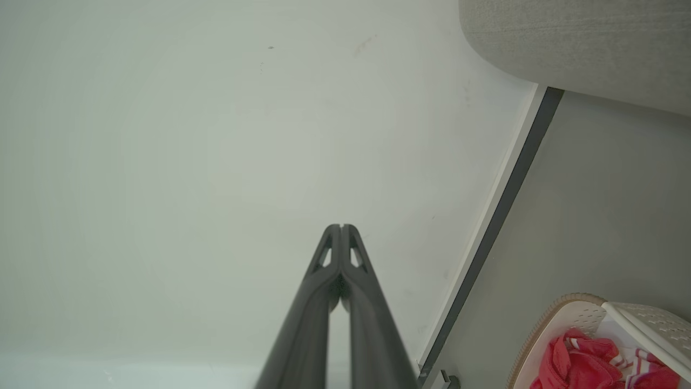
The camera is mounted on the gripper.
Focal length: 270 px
Depth estimate for point (181, 324), please. A rough figure will do. Tell me briefly. -> The camera sees point (181, 324) at a depth of 82 centimeters.
From the camera, how far is point (320, 181)? A rough figure will do. Tell me briefly. -> The distance from the camera to point (320, 181) is 61 centimeters.
How far from the camera would you say point (204, 321) is? A rough figure will do. Tell me briefly. -> The depth at point (204, 321) is 83 centimeters.
Depth reading at point (78, 213)? A rough figure will do. Use a full sentence. -> From where the picture was taken, point (78, 213) is about 60 centimeters away.
how far is it point (320, 181) to point (478, 268)
A rough figure will do. Tell me briefly. -> Point (320, 181) and point (478, 268) are 54 centimeters apart.
What's the camera's distance to point (478, 268)? A rough figure will do. Tell me briefly. -> Measured from the camera, point (478, 268) is 78 centimeters away.
So how far is point (204, 321) from point (171, 353)? A rough figure will do. Tell me briefly. -> Between point (204, 321) and point (171, 353), the distance is 23 centimeters.
